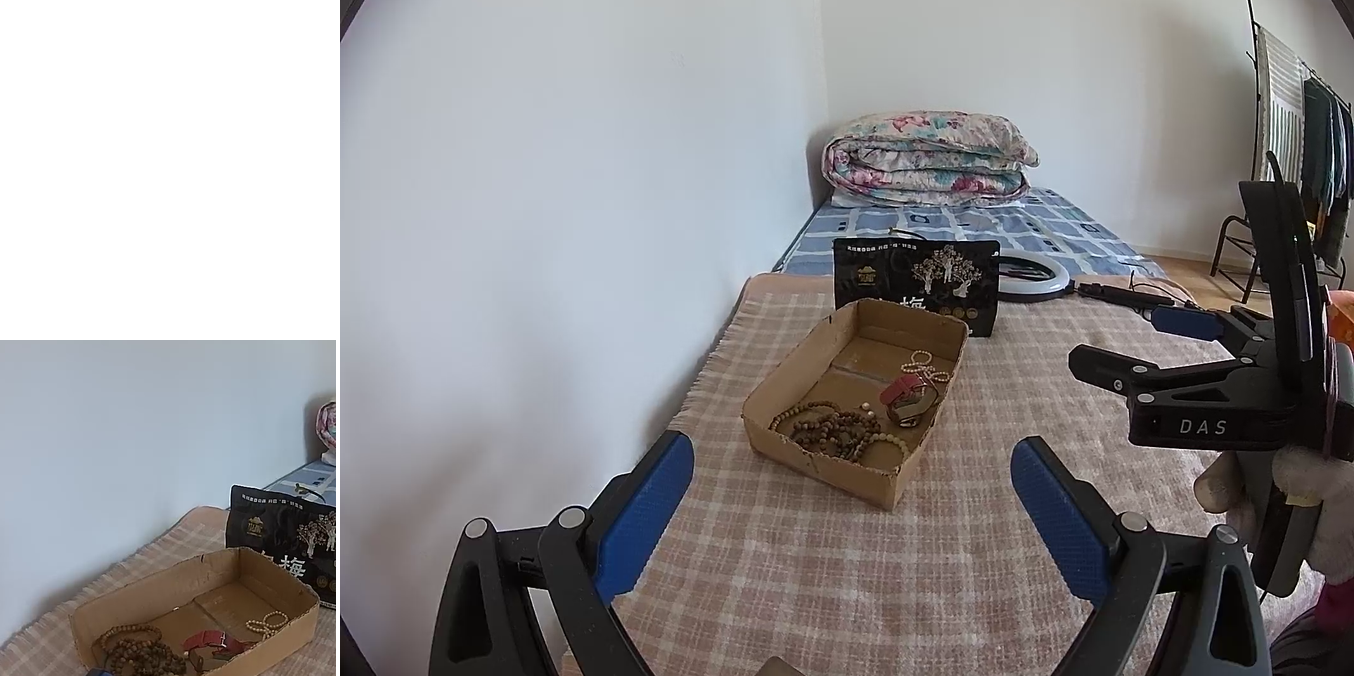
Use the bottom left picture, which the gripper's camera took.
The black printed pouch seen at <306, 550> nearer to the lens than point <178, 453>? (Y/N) Y
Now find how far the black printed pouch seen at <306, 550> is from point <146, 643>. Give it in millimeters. 241 mm
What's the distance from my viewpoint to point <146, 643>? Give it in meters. 0.360 m
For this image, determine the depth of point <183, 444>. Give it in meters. 0.695 m
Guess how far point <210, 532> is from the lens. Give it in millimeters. 665 mm
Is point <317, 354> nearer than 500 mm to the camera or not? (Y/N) N
